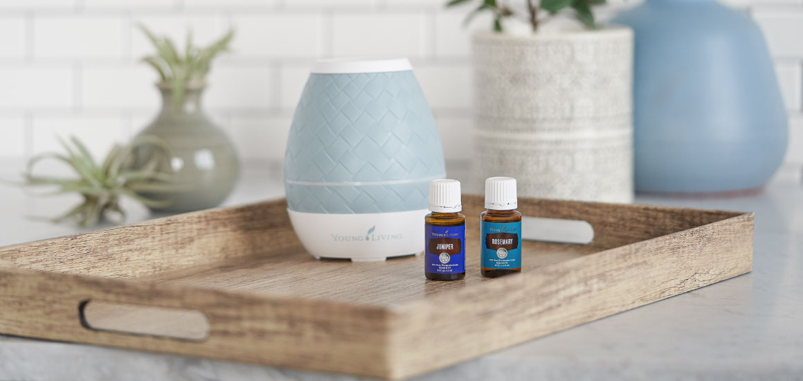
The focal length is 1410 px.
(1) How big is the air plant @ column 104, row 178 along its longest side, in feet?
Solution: 0.5 feet
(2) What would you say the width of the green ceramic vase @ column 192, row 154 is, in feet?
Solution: 0.4 feet
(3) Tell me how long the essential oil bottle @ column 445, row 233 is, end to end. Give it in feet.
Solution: 0.2 feet
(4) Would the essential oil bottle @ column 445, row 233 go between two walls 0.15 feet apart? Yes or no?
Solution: Yes
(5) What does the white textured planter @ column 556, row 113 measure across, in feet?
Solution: 0.6 feet
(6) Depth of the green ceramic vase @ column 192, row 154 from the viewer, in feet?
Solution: 4.3 feet
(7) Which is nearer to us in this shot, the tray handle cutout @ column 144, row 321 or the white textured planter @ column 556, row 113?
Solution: The tray handle cutout
